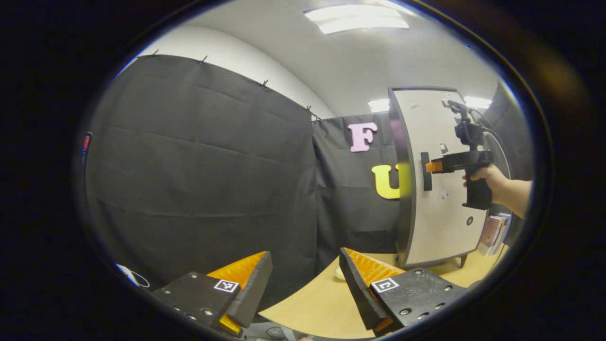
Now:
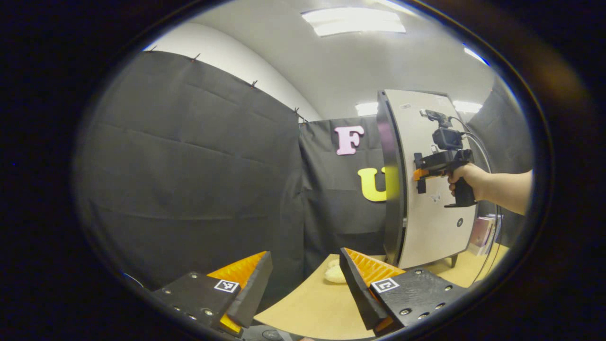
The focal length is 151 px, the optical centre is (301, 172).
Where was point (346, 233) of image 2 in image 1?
[360, 231]
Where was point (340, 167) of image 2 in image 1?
[353, 164]
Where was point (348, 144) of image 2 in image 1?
[362, 141]
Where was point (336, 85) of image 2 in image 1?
[347, 82]
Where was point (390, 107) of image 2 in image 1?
[399, 106]
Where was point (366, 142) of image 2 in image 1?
[380, 138]
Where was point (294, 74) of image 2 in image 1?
[304, 72]
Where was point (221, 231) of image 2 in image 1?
[235, 228]
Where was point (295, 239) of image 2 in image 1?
[308, 236]
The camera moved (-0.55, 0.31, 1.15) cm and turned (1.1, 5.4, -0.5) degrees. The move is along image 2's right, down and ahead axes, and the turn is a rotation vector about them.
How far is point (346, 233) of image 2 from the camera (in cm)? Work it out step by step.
Same point in image 1: (360, 231)
Lens distortion: too large to triangulate
Estimated depth: about 107.4 cm
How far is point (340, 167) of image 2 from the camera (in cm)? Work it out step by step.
Same point in image 1: (353, 164)
Lens distortion: small
Without the rotation = (353, 164) rotated by (-1.1, -5.4, 0.5) degrees = (338, 167)
Disparity in x = 338 - 340 = -2 px, too small to triangulate
Estimated depth: about 133.9 cm
